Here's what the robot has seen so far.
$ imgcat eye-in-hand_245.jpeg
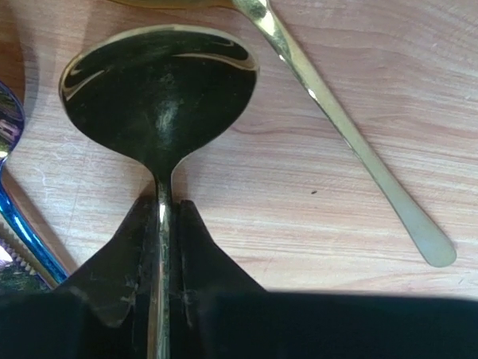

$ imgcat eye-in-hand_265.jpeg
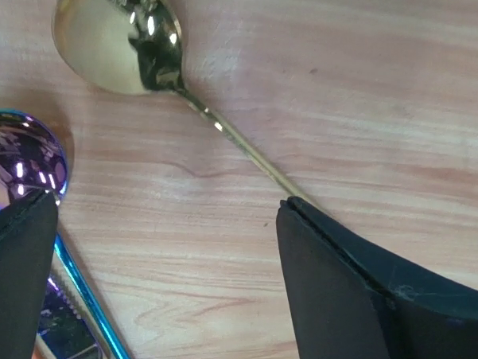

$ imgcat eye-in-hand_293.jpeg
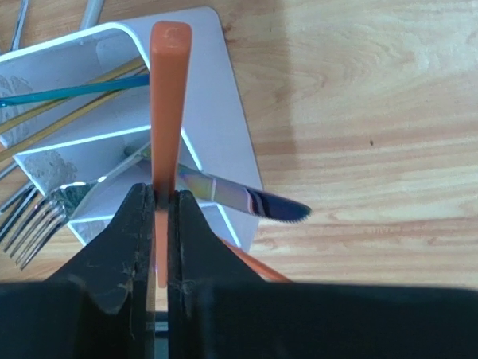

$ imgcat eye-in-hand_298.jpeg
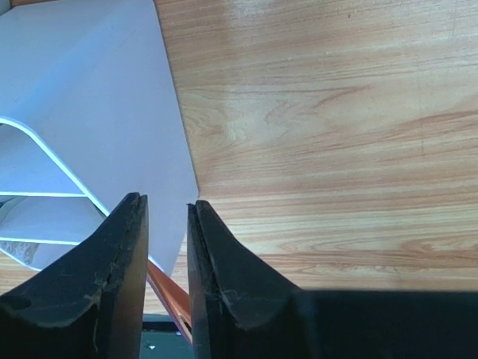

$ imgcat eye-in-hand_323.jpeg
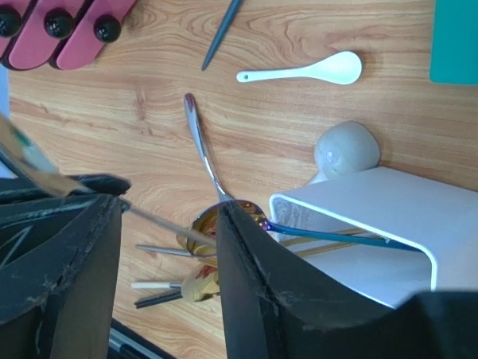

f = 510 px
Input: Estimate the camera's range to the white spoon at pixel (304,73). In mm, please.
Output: Depth: 431 mm.
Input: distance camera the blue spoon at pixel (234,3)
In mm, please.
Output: Roughly 461 mm.
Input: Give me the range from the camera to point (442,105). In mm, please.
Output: It's about 375 mm away.
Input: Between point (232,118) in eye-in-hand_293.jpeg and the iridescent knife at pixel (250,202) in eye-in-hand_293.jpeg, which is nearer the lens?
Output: Should be the iridescent knife at pixel (250,202) in eye-in-hand_293.jpeg.
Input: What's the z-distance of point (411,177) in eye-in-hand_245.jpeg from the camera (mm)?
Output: Looks like 167 mm.
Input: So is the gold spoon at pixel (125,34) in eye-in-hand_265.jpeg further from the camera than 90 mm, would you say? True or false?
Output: True.
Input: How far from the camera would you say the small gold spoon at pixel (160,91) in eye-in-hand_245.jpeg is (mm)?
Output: The small gold spoon at pixel (160,91) in eye-in-hand_245.jpeg sits about 106 mm away.
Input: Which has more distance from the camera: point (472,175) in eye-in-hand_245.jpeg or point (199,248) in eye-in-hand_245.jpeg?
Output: point (472,175) in eye-in-hand_245.jpeg
